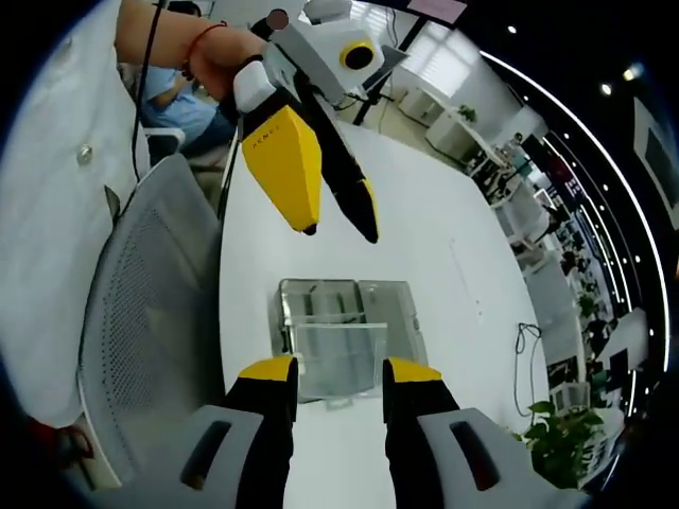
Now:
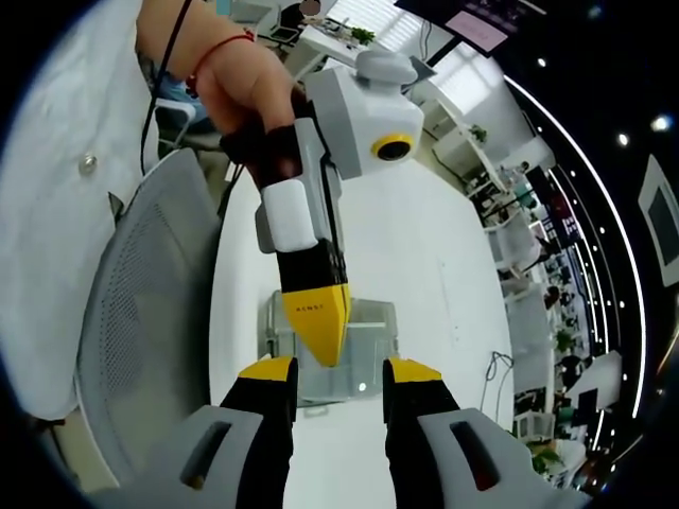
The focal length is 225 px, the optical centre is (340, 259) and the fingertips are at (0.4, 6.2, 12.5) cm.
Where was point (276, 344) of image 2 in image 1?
[288, 335]
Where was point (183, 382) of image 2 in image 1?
[195, 385]
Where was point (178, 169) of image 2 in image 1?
[171, 173]
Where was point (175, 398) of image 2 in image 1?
[187, 401]
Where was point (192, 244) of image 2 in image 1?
[195, 248]
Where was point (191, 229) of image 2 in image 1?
[192, 233]
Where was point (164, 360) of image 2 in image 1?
[174, 362]
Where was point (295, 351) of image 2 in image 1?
[311, 341]
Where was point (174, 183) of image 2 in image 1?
[169, 187]
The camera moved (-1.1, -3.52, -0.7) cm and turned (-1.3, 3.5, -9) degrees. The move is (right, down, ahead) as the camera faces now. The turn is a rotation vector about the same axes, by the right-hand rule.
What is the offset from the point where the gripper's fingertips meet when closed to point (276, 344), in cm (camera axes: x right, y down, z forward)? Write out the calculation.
In image 1: (288, 335)
Lens distortion: too large to triangulate
Depth by eye ≈ 26.2 cm
Right of the camera ≈ -8.1 cm
Down from the camera ≈ 10.8 cm
From the fingertips = (right, down, depth) - fingertips = (-8.1, 10.8, 26.2) - (0.4, 6.2, 12.5) = (-8.5, 4.6, 13.7) cm
Between the fingers? no
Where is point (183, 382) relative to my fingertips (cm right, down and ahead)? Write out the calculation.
In image 1: (195, 385)
Lens distortion: too large to triangulate
Depth by eye ≈ 20.1 cm
Right of the camera ≈ -20.0 cm
Down from the camera ≈ 15.7 cm
From the fingertips = (right, down, depth) - fingertips = (-20.0, 15.7, 20.1) - (0.4, 6.2, 12.5) = (-20.4, 9.5, 7.6) cm
Between the fingers? no
